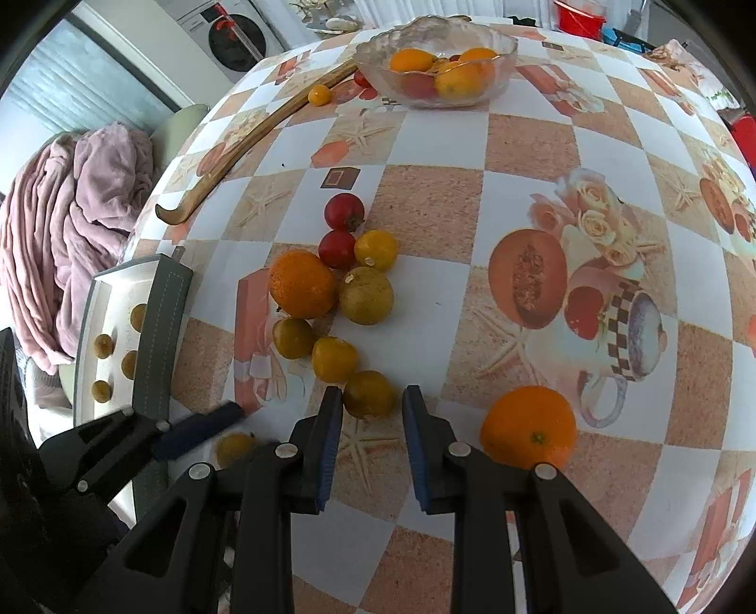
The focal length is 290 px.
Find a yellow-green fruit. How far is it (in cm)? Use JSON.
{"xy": [369, 395], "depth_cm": 12.3}
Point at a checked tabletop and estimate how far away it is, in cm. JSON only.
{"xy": [529, 142], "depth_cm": 14.3}
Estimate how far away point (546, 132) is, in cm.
14.0
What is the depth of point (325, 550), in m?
0.12
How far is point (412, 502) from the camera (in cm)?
11.7
